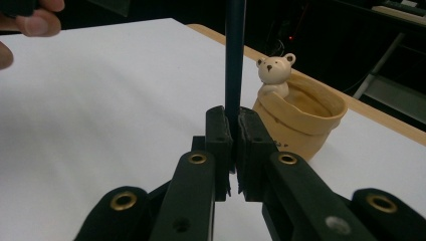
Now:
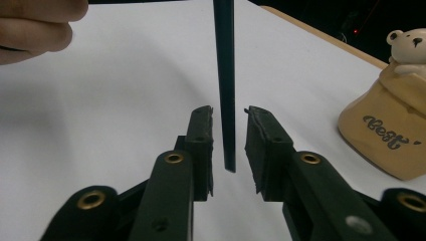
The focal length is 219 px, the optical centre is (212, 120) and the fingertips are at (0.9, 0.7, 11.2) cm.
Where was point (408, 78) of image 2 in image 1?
[271, 96]
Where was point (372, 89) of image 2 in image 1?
[255, 104]
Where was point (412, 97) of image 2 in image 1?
[275, 110]
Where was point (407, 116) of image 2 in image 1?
[276, 125]
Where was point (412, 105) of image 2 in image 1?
[276, 117]
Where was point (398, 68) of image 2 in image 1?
[264, 88]
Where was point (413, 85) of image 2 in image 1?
[274, 101]
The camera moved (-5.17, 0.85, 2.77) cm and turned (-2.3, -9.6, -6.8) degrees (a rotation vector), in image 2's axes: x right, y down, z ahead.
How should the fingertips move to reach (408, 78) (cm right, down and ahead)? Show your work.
In image 1: (271, 96)
Lens distortion: small
Without the rotation = (271, 96) rotated by (2.3, 9.6, 6.8) degrees = (316, 95)
Shift in x = 316 - 408 = -92 px
Pixels from centre = 316 - 212 = 104 px
Depth = (focal length * move right - pixels from centre * move ahead) / shift = (219 * (-5.17) - 104 * 2.77) / (-92) = (-1132.23 - 288.08) / (-92) = -1420.31 / (-92) = 15.4 cm
Right of the camera = (x - centre x) * depth / focal length = (408 - 212) * 15.4 / 219 = 13.8 cm
Down from the camera = (y - centre y) * depth / focal length = (78 - 120) * 15.4 / 219 = -3.0 cm
Offset = (right, down, depth) - fingertips = (13.8, -3.0, 15.4) - (0.9, 0.7, 11.2) = (12.9, -3.7, 4.2) cm
Between the fingers? no
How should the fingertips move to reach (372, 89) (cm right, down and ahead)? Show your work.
In image 1: (255, 104)
Lens distortion: small
Without the rotation = (255, 104) rotated by (2.3, 9.6, 6.8) degrees = (297, 102)
Shift in x = 297 - 372 = -75 px
Pixels from centre = 297 - 212 = 85 px
Depth = (focal length * move right - pixels from centre * move ahead) / shift = (219 * (-5.17) - 85 * 2.77) / (-75) = (-1132.23 - 235.45) / (-75) = -1367.68 / (-75) = 18.2 cm
Right of the camera = (x - centre x) * depth / focal length = (372 - 212) * 18.2 / 219 = 13.3 cm
Down from the camera = (y - centre y) * depth / focal length = (89 - 120) * 18.2 / 219 = -2.6 cm
Offset = (right, down, depth) - fingertips = (13.3, -2.6, 18.2) - (0.9, 0.7, 11.2) = (12.4, -3.3, 7.0) cm
Between the fingers? no
